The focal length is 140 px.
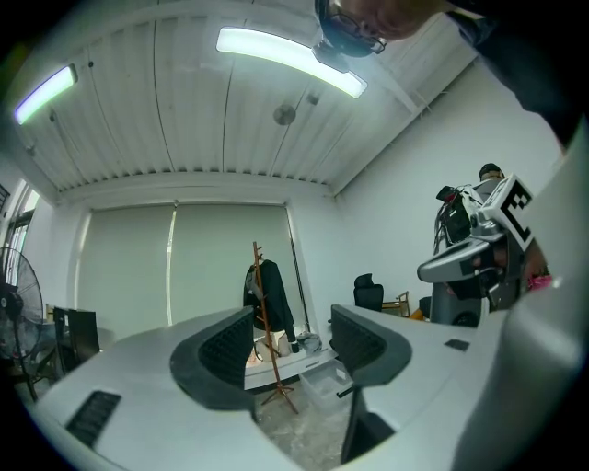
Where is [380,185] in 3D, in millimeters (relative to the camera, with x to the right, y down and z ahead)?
(1362, -800, 1916)

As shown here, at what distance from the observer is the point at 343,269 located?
215.0 centimetres

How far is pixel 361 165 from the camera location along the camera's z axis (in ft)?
6.431

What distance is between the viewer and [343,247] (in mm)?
2320

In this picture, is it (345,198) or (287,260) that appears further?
(345,198)

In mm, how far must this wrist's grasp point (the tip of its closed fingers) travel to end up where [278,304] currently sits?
1119

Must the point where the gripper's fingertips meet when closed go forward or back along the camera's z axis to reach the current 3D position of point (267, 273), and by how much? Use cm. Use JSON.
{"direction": "forward", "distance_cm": 117.8}

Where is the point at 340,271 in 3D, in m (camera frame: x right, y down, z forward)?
(0.742, 0.575, 2.106)

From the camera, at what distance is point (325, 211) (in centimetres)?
246.9

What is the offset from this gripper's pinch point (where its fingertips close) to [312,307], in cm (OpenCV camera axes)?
(23.4, 90.8, 161.0)

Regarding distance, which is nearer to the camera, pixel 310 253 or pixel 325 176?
pixel 310 253

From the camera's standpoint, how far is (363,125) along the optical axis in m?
1.478

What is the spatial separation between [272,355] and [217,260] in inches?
50.00

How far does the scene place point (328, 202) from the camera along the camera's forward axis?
260.1 centimetres

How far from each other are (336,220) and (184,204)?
2541 mm

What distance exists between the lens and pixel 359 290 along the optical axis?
1.691 metres

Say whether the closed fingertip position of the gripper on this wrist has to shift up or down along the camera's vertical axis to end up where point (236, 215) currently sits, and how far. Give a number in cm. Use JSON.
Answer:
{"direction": "up", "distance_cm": 35.8}

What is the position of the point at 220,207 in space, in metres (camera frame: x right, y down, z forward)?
(-1.121, -0.432, 1.940)

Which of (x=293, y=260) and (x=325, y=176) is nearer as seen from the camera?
(x=293, y=260)

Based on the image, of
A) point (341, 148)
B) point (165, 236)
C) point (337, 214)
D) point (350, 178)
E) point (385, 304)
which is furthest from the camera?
point (337, 214)

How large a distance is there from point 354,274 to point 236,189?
2.351 metres

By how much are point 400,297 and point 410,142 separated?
215.4cm

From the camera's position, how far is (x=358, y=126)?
1495 millimetres

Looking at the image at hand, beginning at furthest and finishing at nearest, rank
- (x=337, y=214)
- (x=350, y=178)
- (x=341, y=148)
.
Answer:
(x=337, y=214)
(x=350, y=178)
(x=341, y=148)

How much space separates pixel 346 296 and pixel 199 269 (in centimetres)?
211.3

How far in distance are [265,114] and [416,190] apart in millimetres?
2089

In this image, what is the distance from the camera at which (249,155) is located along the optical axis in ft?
5.593
